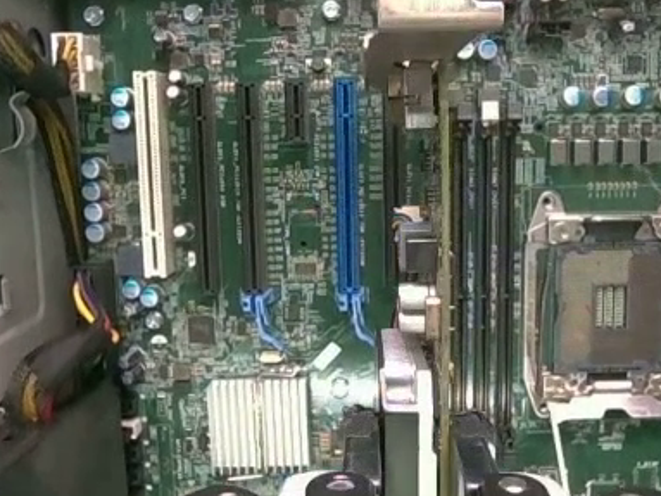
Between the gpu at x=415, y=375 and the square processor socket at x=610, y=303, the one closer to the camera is the gpu.
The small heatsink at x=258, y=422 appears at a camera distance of 31.0 cm.
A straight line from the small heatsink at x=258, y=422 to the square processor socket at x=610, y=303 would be 16.7 cm long.
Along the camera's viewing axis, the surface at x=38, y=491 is 22.8 cm out.
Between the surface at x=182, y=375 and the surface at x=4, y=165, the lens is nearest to the surface at x=4, y=165.
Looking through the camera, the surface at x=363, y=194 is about 29.5 cm away.
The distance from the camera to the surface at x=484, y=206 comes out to 29.3 cm.
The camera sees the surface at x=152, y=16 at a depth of 28.9 cm.
